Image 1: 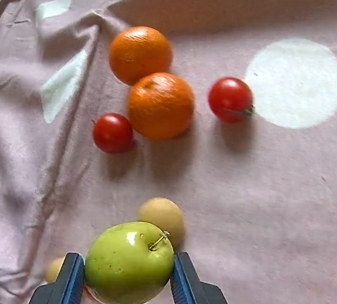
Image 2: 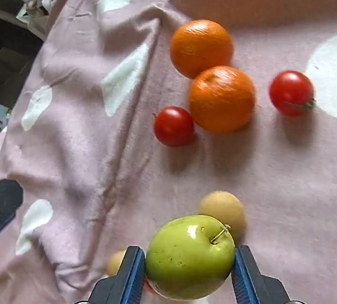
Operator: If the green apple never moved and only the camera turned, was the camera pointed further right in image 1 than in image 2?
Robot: yes
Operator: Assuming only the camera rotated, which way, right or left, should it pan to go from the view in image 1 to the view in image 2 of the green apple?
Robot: left
